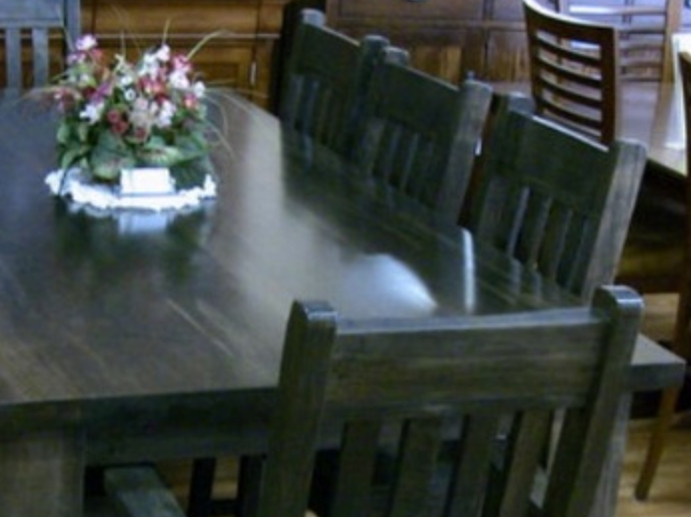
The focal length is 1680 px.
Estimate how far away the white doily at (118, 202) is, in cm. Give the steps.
Endpoints: (48, 189), (216, 194)
Real span ~ 29.3 cm
Span in the image = sqrt((216 - 48)**2 + (194 - 189)**2) = 168 px
Distance from the camera = focal length * real span / span in the image = 1680 * 29.3 / 168 = 293.0 cm
